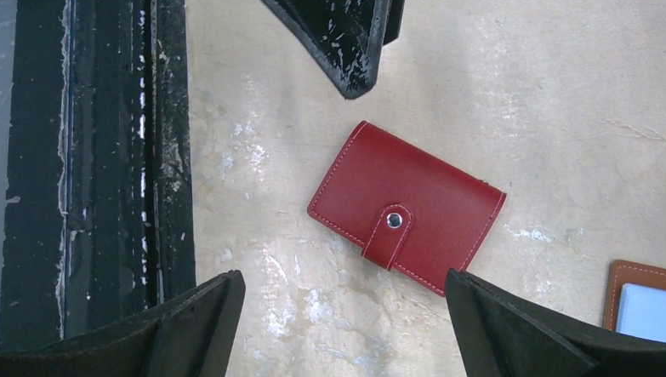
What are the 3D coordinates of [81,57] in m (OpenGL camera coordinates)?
(-0.203, 0.106, -0.307)

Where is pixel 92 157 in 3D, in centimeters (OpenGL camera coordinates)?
(-18.5, 2.3, -29.0)

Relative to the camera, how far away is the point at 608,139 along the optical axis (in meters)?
0.235

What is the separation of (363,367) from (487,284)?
14.7 centimetres

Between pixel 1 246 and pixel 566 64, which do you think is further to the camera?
pixel 1 246

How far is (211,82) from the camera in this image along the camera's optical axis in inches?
11.43

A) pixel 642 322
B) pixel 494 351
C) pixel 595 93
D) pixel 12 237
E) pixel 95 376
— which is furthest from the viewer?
pixel 12 237

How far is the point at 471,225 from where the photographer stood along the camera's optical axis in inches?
8.64

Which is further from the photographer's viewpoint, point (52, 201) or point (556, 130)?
point (52, 201)

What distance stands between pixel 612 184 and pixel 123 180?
0.344 meters

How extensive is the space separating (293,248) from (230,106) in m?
0.119

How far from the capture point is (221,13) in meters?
0.300

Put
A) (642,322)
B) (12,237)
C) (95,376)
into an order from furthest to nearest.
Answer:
(12,237), (642,322), (95,376)

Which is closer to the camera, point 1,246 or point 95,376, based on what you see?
point 95,376

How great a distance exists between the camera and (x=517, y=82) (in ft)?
0.826

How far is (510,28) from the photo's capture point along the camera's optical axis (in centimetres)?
25.9

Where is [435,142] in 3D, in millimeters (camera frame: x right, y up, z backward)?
(71, 32, -254)

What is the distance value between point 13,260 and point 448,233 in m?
0.316

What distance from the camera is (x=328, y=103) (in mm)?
271

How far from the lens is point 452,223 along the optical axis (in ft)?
0.727

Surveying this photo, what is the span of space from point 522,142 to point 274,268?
0.625 ft

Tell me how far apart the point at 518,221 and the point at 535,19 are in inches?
5.71

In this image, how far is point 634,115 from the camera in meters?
0.235
